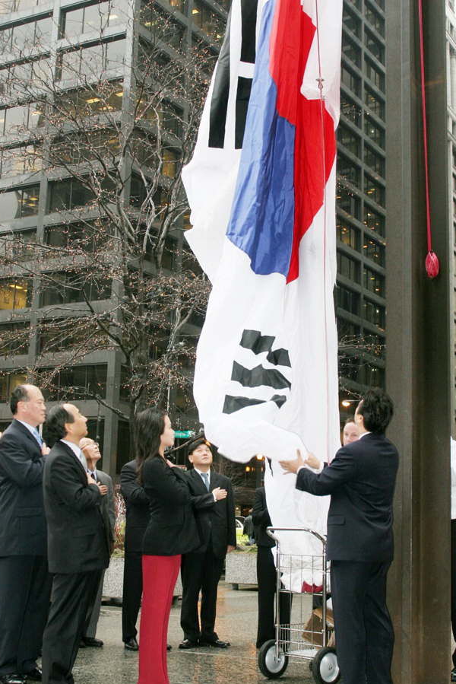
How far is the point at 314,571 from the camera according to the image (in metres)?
6.11

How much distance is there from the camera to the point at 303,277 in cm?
603

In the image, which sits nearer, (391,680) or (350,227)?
(391,680)

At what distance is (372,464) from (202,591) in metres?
3.57

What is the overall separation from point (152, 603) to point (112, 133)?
13486 mm

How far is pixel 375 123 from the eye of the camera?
7176cm

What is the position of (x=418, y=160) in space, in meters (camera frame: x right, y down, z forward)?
(1.50, -1.42, 6.19)

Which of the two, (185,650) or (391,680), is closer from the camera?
(391,680)

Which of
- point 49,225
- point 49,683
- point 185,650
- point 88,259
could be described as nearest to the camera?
point 49,683

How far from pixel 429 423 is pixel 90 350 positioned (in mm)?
11876

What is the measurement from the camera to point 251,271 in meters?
5.68

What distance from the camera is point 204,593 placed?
323 inches

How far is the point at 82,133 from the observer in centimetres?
1532

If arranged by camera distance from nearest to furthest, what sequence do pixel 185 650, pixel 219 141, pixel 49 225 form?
1. pixel 219 141
2. pixel 185 650
3. pixel 49 225

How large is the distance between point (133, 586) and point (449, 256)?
4.44 metres

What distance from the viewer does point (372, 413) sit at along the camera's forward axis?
5567 millimetres

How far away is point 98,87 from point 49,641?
42.1 feet

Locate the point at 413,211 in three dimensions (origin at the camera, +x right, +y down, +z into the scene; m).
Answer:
(1.43, -1.00, 6.07)

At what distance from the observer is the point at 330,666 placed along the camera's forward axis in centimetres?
586

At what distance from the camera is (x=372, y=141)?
71.0m

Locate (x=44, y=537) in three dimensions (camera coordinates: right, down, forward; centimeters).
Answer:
(-143, 153, 621)

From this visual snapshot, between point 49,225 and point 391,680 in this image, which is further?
point 49,225

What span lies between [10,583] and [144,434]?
5.20 feet
